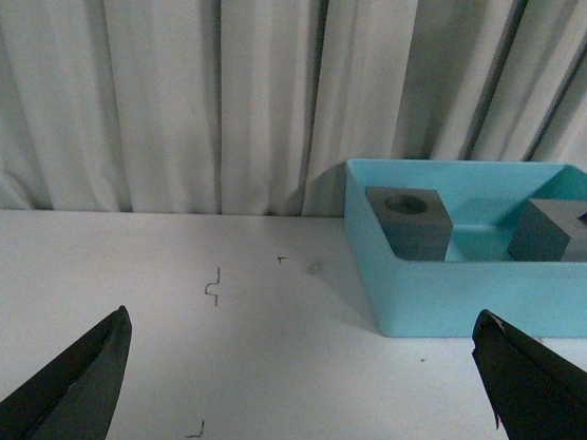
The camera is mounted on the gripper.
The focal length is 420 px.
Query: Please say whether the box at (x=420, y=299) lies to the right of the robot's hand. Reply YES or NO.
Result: YES
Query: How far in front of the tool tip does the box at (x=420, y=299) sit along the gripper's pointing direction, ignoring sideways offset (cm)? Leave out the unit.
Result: 23.1
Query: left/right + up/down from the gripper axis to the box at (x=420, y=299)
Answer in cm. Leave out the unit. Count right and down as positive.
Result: 14.8, 18.9
